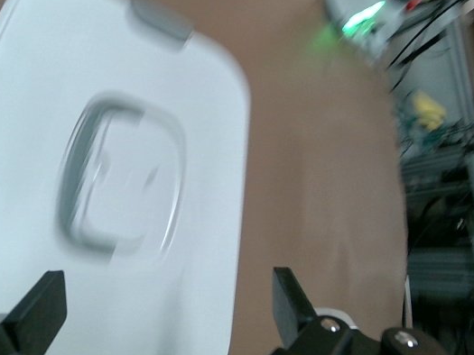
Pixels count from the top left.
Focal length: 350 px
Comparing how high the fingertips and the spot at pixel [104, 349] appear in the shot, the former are higher.
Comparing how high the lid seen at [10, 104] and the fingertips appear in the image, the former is higher.
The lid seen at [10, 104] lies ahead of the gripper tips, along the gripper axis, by 8.2 cm.
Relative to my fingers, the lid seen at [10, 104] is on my left.
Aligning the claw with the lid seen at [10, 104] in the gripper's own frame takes 11.5 cm to the left and 8.3 cm up.
